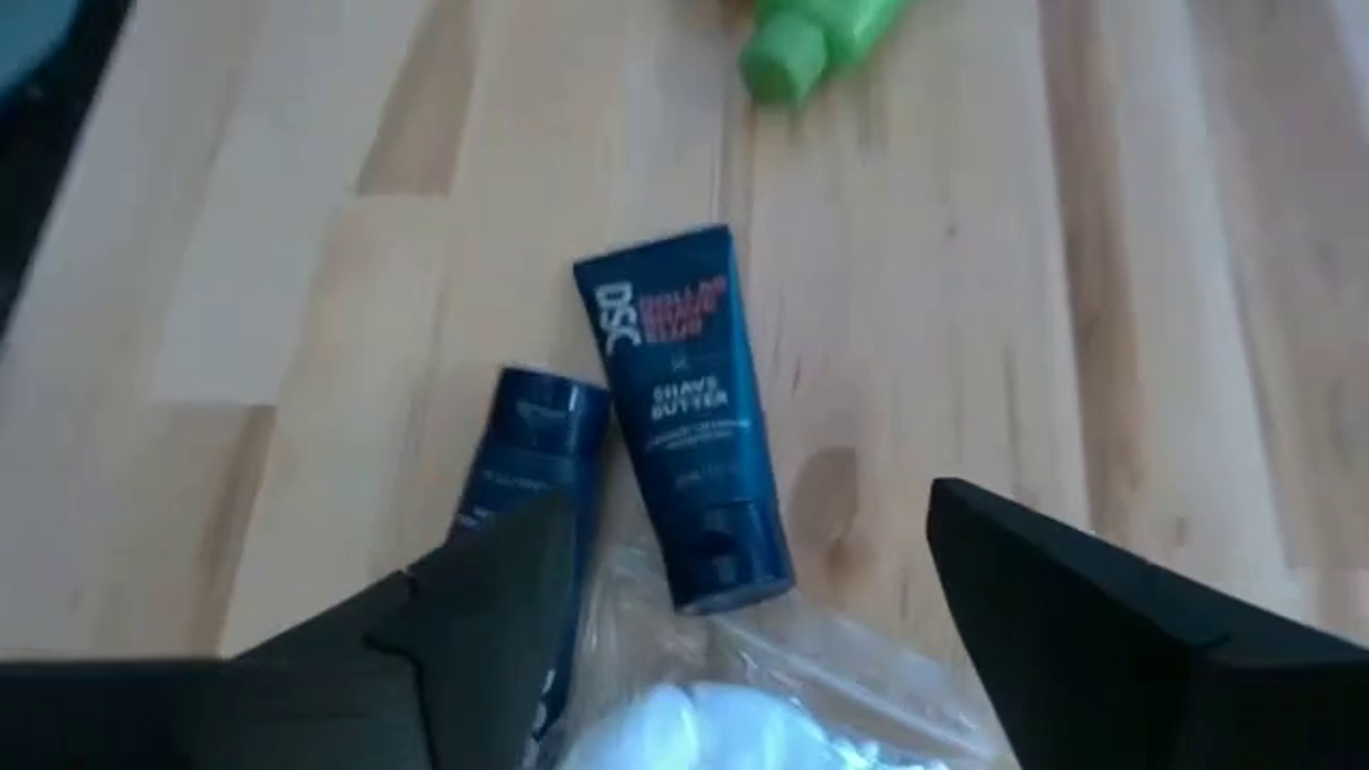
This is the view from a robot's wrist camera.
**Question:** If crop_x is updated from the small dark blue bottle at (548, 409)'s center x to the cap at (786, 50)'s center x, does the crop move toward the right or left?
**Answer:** right

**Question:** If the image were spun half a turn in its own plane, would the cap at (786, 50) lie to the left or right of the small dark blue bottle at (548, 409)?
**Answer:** left

